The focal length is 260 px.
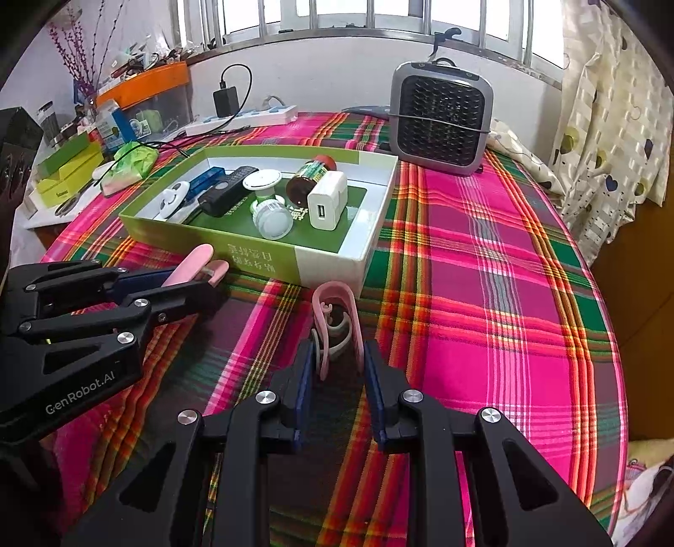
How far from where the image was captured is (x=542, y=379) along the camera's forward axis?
11.5 cm

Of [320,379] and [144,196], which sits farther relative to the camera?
[144,196]

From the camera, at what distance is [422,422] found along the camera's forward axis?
2.54 inches

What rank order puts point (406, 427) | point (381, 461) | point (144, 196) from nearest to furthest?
point (406, 427)
point (381, 461)
point (144, 196)

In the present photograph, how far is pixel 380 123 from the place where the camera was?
42.0 centimetres

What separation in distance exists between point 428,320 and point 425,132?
21.9 cm

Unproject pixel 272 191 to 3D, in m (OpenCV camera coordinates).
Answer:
(-0.053, -0.077, 0.206)

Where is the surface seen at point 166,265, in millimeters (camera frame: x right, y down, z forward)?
(-143, -15, 185)

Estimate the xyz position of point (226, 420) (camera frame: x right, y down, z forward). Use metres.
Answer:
(-0.035, 0.044, 0.070)

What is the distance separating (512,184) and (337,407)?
35.1 centimetres

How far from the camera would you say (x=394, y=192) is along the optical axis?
0.792ft

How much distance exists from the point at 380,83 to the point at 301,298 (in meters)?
0.621

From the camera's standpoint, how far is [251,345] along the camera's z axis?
141mm

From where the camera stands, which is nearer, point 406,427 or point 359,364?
point 406,427

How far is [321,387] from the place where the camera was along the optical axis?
0.125 m

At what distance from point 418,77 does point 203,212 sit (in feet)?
0.874

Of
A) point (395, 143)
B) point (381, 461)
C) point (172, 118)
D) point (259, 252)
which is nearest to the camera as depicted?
point (381, 461)

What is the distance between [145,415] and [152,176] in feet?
1.250

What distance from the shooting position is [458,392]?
0.118 m

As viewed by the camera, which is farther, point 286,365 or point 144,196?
point 144,196

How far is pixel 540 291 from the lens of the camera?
0.158 meters

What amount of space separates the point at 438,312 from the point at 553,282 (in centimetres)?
12.4

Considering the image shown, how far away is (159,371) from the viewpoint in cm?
12.6
